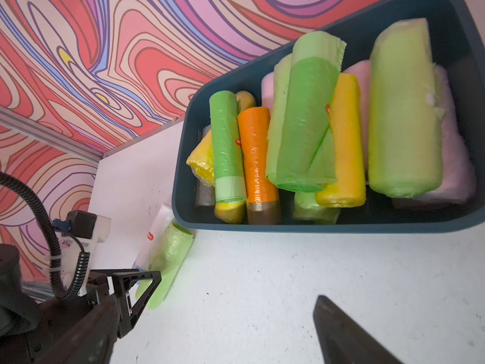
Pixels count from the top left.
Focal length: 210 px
> you're the gripper. is the crowded teal storage box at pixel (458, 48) less than 20 cm from your fingertips? Yes or no?
No.
> How much reach is still needed along the approach axis to get level with the paler green roll at pixel (229, 172)?
Approximately 20.1 cm.
> How big is the gap between the gripper tips and the pale green roll at pixel (174, 244)?
Approximately 27.4 cm.
> Quick one: lateral offset from the jaws to the paler green roll at pixel (229, 172)?
Right by 1.6 cm.
